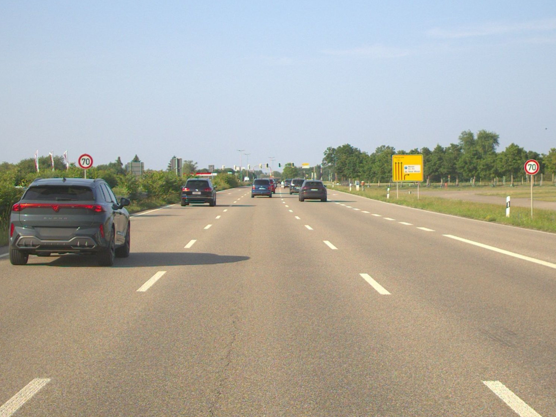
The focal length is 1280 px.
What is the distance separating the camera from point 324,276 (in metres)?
20.7

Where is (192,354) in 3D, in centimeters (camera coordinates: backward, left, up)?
(-1143, 76, -130)

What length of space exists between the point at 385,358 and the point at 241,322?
10.2 feet

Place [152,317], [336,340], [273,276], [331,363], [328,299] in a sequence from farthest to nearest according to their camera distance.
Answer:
1. [273,276]
2. [328,299]
3. [152,317]
4. [336,340]
5. [331,363]

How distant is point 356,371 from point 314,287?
26.7 feet

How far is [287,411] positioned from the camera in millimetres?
8603

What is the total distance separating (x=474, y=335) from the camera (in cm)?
1295

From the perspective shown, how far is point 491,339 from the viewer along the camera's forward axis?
499 inches

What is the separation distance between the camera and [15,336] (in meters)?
12.6

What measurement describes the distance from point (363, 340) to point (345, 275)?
8.57 m

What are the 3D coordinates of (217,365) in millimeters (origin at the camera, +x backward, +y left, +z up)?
(-10765, 511, -1313)

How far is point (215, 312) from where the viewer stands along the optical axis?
1507cm

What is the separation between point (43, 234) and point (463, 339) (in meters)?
10.4

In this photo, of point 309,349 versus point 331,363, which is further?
point 309,349

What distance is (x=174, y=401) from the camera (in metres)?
8.97

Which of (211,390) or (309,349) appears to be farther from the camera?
(309,349)

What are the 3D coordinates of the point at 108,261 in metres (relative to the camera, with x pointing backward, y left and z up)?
(-21.93, 2.91, -0.90)

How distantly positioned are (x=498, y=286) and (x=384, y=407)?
36.0 ft

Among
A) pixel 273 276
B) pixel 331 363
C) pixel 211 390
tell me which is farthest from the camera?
pixel 273 276

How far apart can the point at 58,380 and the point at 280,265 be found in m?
13.9

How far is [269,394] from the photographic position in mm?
9327

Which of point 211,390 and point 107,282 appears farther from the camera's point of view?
point 107,282

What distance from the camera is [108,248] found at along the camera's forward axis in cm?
2158
